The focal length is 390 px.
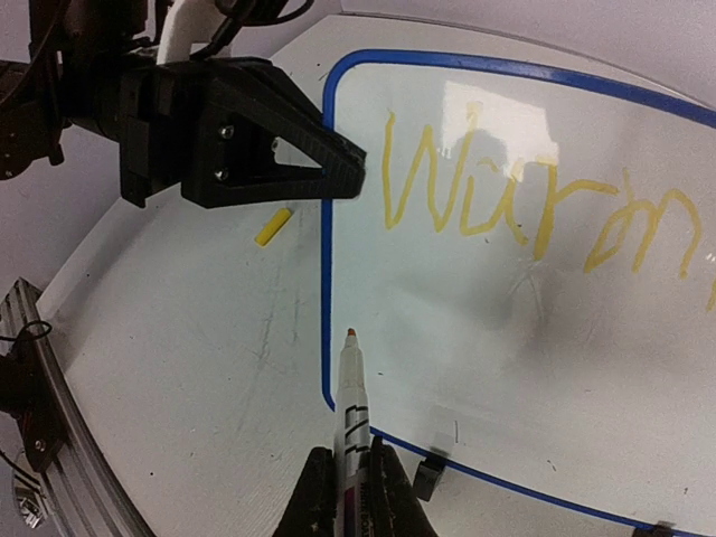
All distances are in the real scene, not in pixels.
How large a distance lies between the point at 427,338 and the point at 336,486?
11.2 centimetres

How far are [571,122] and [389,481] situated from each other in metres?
0.122

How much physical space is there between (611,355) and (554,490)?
96 millimetres

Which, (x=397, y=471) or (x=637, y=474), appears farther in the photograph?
(x=637, y=474)

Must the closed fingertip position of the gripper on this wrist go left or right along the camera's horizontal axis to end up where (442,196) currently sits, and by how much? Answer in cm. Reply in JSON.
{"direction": "right", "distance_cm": 3.4}

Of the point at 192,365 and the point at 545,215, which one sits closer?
the point at 545,215

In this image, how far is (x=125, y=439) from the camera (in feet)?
0.959

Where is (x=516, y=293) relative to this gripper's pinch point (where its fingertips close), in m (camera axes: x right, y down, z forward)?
(0.065, -0.041, 0.053)

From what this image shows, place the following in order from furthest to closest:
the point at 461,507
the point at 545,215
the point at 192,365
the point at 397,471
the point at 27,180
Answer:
the point at 27,180 → the point at 192,365 → the point at 461,507 → the point at 545,215 → the point at 397,471

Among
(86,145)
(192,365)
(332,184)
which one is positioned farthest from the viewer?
(86,145)

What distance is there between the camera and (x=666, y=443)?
0.125m

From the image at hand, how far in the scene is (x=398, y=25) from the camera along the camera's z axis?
0.535 m

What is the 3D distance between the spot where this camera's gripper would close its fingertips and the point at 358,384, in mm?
26

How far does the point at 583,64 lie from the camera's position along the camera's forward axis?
0.381 m

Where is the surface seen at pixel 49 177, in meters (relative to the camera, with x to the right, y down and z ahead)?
(-0.405, -0.122, 0.400)

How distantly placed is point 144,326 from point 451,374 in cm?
31.2

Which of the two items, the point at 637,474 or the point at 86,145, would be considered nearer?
the point at 637,474

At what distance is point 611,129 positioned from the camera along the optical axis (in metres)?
0.103

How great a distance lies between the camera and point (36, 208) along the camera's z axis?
1.319 ft

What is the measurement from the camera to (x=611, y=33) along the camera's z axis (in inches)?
14.44

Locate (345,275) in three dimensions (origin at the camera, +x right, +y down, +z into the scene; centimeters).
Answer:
(-0.3, 0.4, 19.0)

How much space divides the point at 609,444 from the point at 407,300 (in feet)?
0.409

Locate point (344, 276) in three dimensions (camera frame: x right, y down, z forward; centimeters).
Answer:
(-0.3, 0.4, 19.1)

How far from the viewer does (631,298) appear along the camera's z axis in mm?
119

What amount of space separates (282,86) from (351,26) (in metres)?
0.524

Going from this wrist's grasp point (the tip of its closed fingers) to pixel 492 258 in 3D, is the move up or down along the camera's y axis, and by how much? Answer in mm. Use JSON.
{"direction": "up", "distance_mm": 55}

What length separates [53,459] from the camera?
28.6 cm
